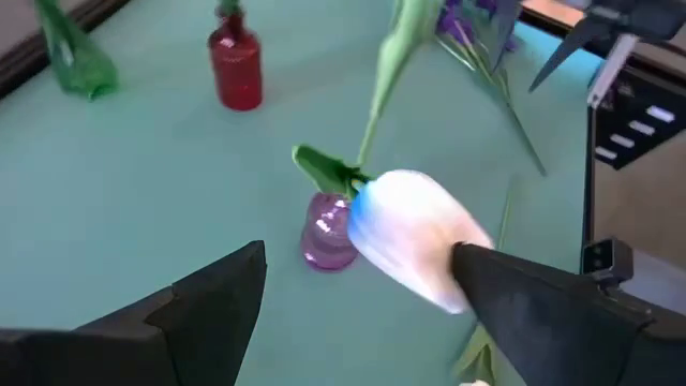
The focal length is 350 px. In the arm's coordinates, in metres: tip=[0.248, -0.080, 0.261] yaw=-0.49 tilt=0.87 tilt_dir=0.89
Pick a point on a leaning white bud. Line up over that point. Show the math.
Leaning white bud: pixel (430, 267)
Going straight down, the gripper lands at: (296, 344)
Offset right in the image ~ 0.020 m
Offset up in the image ~ -0.001 m
Image right, in the arm's axes = (cos(yaw), sin(yaw)) = (cos(-0.49), sin(-0.49)) = (0.882, -0.471)
Image up, in the arm's axes = (-sin(yaw), cos(yaw)) = (0.471, 0.882)
Move = offset right * image right + offset up * image up = 0.020 * (0.882, -0.471) + (-0.001) * (0.471, 0.882) = (0.017, -0.010) m
Goal = tip + move = (0.248, -0.080) + (0.017, -0.010) = (0.265, -0.090) m
Distance to move = sqrt(0.017**2 + (-0.010)**2) = 0.01972 m
Lined up before the move (within 0.02 m)? 0.01972 < 0.02, so yes
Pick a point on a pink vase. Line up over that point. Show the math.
Pink vase: pixel (326, 232)
Going straight down, the gripper lands at: (296, 344)
Offset right in the image ~ 0.012 m
Offset up in the image ~ 0.084 m
Image right, in the arm's axes = (cos(yaw), sin(yaw)) = (cos(-0.49), sin(-0.49)) = (0.882, -0.471)
Image up, in the arm's axes = (-sin(yaw), cos(yaw)) = (0.471, 0.882)
Move = offset right * image right + offset up * image up = 0.012 * (0.882, -0.471) + 0.084 * (0.471, 0.882) = (0.050, 0.068) m
Goal = tip + move = (0.248, -0.080) + (0.050, 0.068) = (0.298, -0.012) m
Distance to move = sqrt(0.050**2 + 0.068**2) = 0.084 m
Lined up before the move (within 0.02 m)? 0.084 >= 0.02, so no
